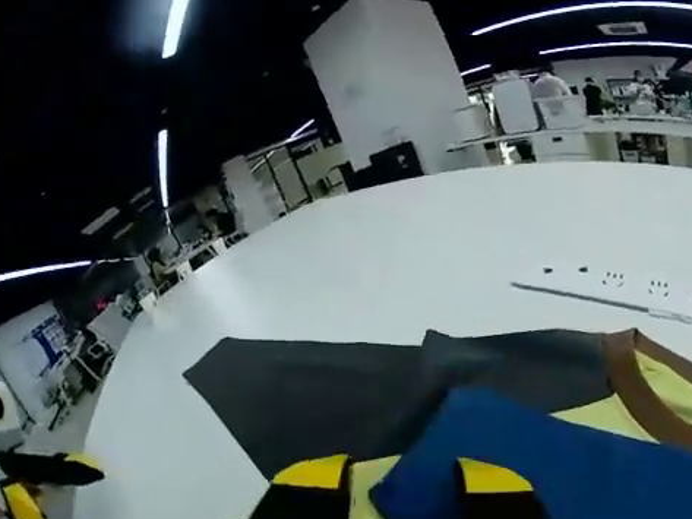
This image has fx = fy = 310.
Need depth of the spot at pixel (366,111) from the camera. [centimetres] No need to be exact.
From where the picture was taken, the spot at pixel (366,111) is about 261 cm away.

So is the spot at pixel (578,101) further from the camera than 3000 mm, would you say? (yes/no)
no

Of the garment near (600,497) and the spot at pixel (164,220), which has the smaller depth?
Comparing how far the garment near (600,497) and the spot at pixel (164,220) are from the camera, the nearer is the garment near (600,497).

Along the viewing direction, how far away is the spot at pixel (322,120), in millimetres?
The range from the camera to the spot at pixel (322,120) is 3256 mm.

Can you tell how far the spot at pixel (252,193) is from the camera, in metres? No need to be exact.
From the lens, the spot at pixel (252,193) is about 5.98 m away.

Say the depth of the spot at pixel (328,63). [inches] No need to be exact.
The distance between the lens and the spot at pixel (328,63) is 104 in.

